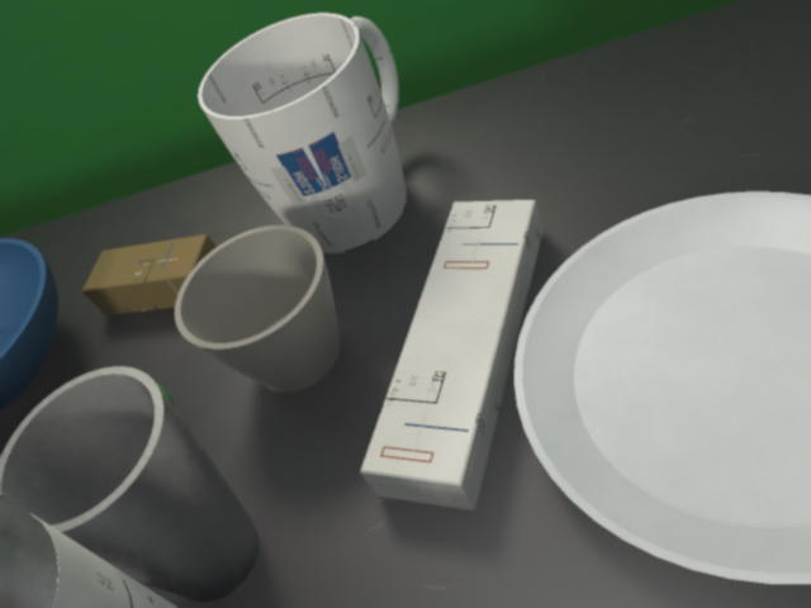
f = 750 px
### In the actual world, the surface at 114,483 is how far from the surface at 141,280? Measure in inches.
6

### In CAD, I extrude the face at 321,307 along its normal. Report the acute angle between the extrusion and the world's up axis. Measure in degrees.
78

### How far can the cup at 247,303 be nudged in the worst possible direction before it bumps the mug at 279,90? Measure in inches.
1

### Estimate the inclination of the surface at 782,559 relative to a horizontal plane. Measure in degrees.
30

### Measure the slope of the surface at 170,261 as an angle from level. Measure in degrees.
0

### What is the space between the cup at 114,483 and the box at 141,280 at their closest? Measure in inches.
5

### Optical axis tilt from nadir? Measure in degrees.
44

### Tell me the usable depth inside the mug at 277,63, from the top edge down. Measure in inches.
4

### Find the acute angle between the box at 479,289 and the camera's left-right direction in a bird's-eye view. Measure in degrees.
73

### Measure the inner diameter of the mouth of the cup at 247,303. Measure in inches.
3

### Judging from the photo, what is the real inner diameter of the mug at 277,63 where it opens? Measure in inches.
3

